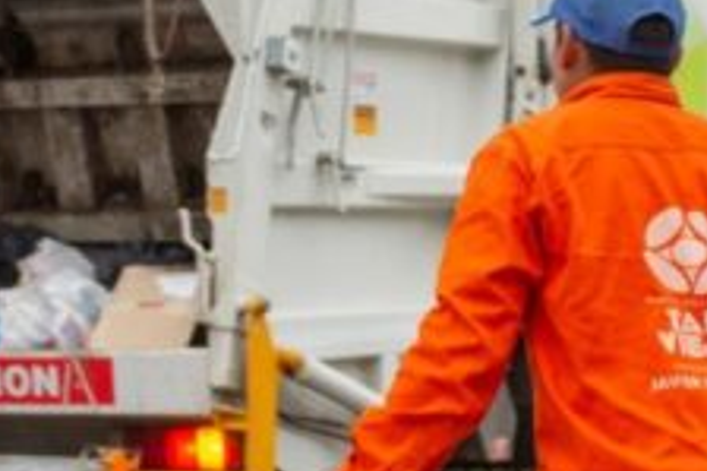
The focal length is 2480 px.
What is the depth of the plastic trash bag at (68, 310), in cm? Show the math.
Endpoints: (57, 272), (83, 348)
Real size: about 24.5 cm
Size in pixels = sqrt((83 - 57)^2 + (348 - 272)^2) = 80 px
Distance = focal length * real size / size in pixels = 2480 * 24.5 / 80 = 759.5 cm
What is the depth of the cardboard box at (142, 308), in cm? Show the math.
Endpoints: (98, 318), (197, 318)
Real size: about 29.4 cm
Size in pixels = 197 - 98 = 99 px
Distance = focal length * real size / size in pixels = 2480 * 29.4 / 99 = 736.5 cm
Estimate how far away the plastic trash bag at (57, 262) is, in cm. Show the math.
Endpoints: (17, 268), (93, 263)
Real size: about 24.8 cm
Size in pixels = sqrt((93 - 17)^2 + (268 - 263)^2) = 76 px
Distance = focal length * real size / size in pixels = 2480 * 24.8 / 76 = 809.3 cm
